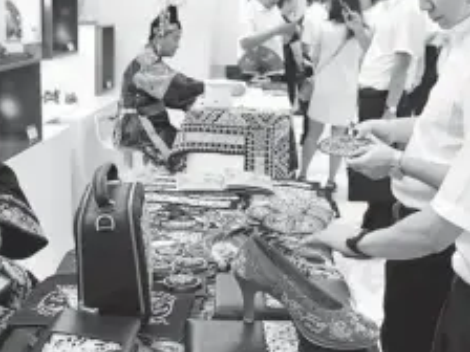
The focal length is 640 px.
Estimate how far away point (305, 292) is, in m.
1.204
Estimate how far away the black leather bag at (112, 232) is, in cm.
127.3
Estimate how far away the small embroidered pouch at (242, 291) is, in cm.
138.0
